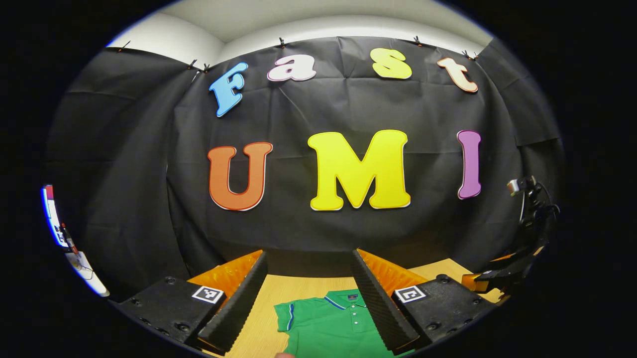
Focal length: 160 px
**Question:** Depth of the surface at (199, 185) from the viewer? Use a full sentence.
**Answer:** The camera's distance to the surface at (199, 185) comes out to 19.9 inches.

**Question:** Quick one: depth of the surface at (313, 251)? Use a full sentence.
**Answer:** The camera's distance to the surface at (313, 251) comes out to 18.6 inches.

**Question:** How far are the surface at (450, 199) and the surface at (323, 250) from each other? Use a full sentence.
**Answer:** The real-world distance between the surface at (450, 199) and the surface at (323, 250) is approximately 19.4 inches.

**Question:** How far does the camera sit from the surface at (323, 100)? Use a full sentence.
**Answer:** The surface at (323, 100) appears at a camera distance of 19.0 inches.

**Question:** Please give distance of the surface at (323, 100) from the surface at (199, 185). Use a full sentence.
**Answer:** The direct distance between the surface at (323, 100) and the surface at (199, 185) works out to 23.6 inches.

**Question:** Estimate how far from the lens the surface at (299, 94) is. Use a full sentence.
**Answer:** The depth of the surface at (299, 94) is 19.5 inches.

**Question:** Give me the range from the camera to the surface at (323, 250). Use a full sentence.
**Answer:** From the look of it, the surface at (323, 250) is 18.5 inches from the camera.

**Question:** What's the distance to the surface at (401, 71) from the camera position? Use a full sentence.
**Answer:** The depth of the surface at (401, 71) is 17.4 inches.

